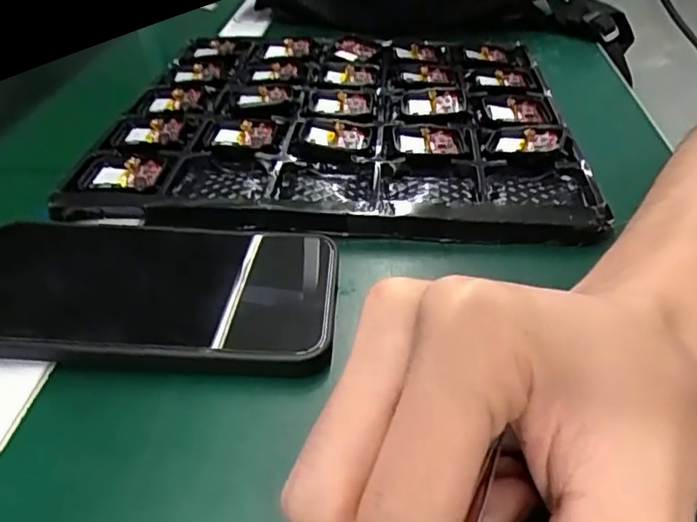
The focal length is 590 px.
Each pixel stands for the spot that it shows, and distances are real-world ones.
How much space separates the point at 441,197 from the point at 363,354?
0.178 meters

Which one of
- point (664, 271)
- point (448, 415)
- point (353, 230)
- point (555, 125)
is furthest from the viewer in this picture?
point (555, 125)

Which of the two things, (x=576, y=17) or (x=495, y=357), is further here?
(x=576, y=17)

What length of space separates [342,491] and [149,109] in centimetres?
33.5

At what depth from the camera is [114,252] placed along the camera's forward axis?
0.852 feet

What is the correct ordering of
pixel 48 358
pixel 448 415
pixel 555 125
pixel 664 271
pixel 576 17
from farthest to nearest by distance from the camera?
pixel 576 17, pixel 555 125, pixel 48 358, pixel 664 271, pixel 448 415

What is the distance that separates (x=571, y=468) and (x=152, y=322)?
0.162 m

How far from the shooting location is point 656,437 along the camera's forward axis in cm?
13.2

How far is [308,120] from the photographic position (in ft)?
1.218

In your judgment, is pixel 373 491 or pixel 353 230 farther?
pixel 353 230

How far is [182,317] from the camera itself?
0.231 m

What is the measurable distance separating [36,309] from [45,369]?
0.083 ft

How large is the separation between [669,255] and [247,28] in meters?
0.509

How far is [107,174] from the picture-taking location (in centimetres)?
33.1

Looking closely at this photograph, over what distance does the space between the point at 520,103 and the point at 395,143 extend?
0.096 metres

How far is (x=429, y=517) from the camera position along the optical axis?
0.116 metres

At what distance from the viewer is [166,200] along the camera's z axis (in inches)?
11.66

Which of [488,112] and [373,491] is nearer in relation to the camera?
[373,491]

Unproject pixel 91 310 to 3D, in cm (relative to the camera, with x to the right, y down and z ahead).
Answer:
(-10.2, 2.0, 23.3)

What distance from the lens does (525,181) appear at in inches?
12.68

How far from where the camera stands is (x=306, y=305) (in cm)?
29.6

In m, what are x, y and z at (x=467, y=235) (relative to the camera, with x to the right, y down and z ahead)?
(0.058, -0.013, 0.288)

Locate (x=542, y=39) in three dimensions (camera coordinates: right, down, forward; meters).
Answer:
(0.169, -0.192, 0.510)
